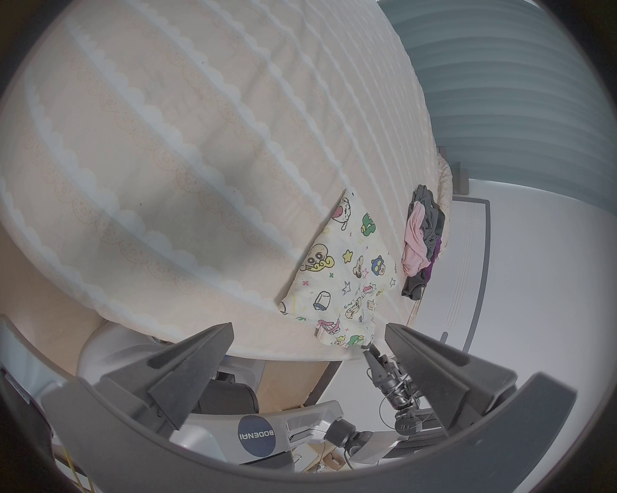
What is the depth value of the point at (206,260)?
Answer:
It's about 5.8 in away.
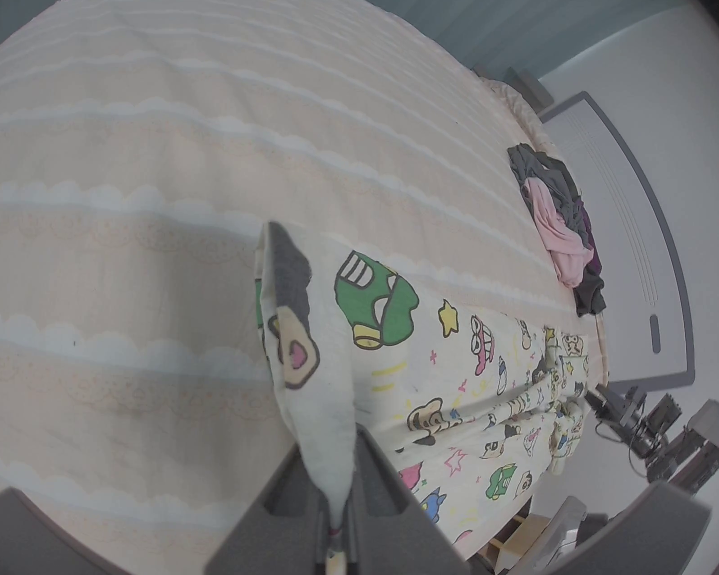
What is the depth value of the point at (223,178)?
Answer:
It's about 4.7 in away.
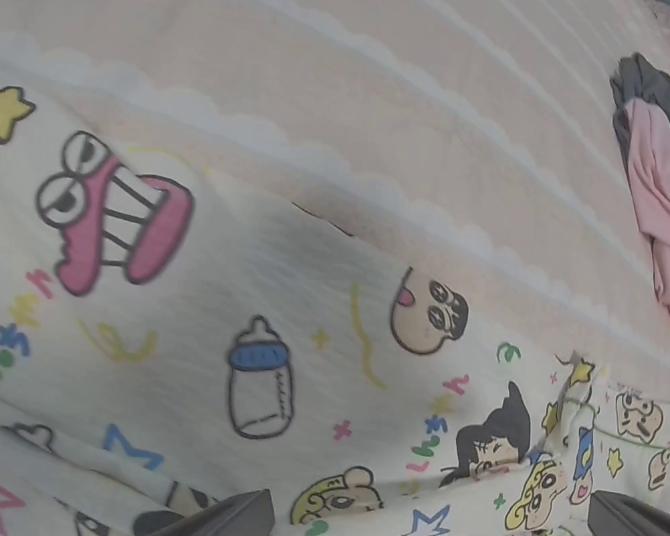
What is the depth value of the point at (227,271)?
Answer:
It's about 5.0 in away.
